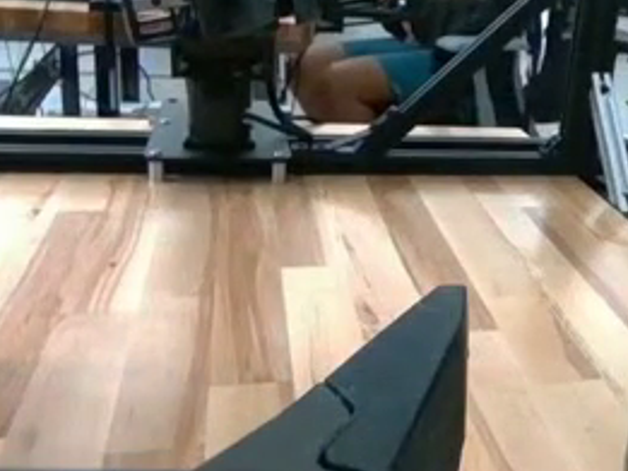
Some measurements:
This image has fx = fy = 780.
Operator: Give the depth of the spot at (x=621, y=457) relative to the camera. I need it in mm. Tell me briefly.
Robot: 371 millimeters, roughly.
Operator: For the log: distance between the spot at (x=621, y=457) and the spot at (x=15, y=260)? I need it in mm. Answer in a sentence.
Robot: My estimate is 419 millimeters.
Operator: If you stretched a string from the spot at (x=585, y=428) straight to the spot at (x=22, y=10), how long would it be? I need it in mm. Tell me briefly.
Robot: Estimated: 1709 millimeters.
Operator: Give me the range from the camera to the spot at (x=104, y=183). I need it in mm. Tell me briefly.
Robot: 736 millimeters from the camera.
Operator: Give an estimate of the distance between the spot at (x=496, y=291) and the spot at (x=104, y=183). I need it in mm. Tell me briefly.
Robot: Roughly 372 millimeters.
